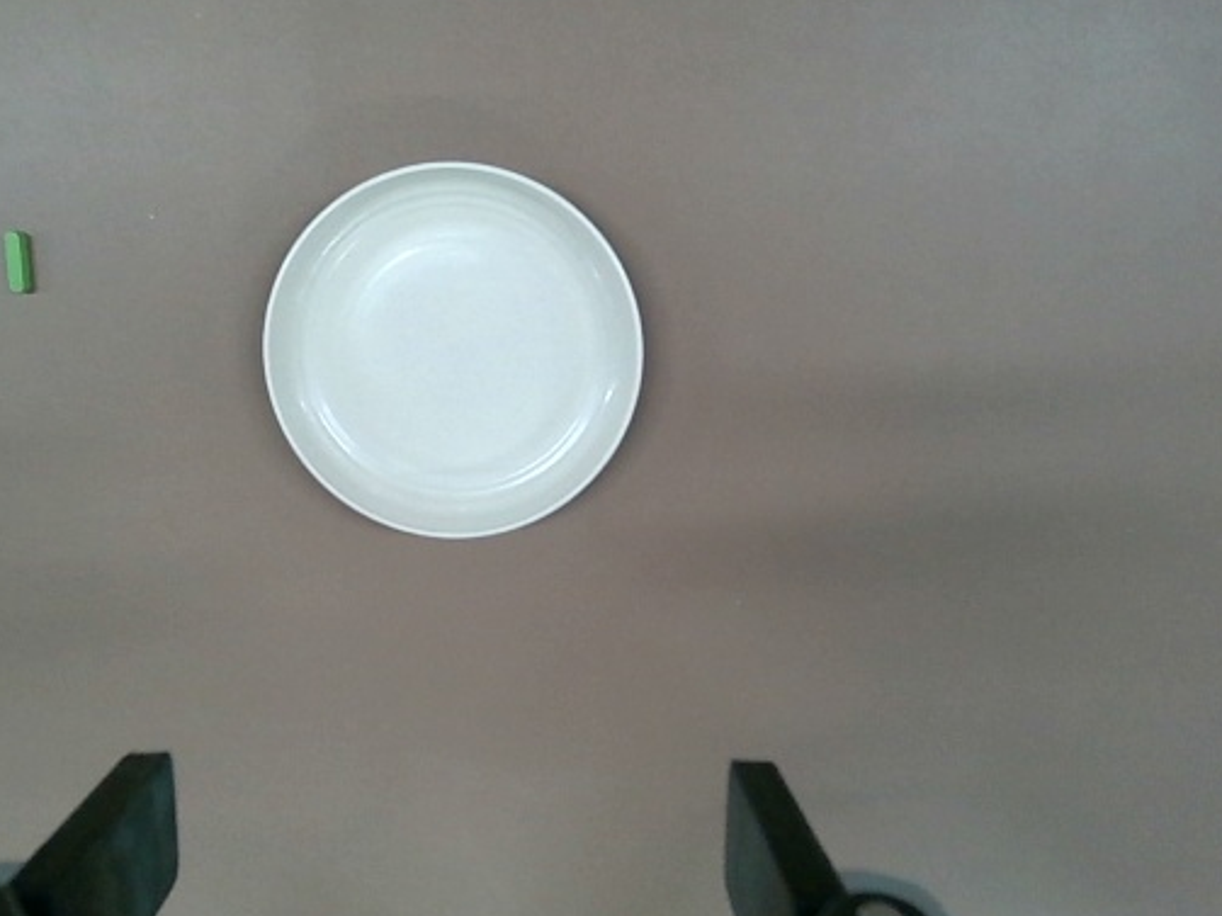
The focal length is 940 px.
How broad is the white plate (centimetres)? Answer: I'd say 19.9 centimeters.
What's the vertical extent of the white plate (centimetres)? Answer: I'd say 1.8 centimeters.
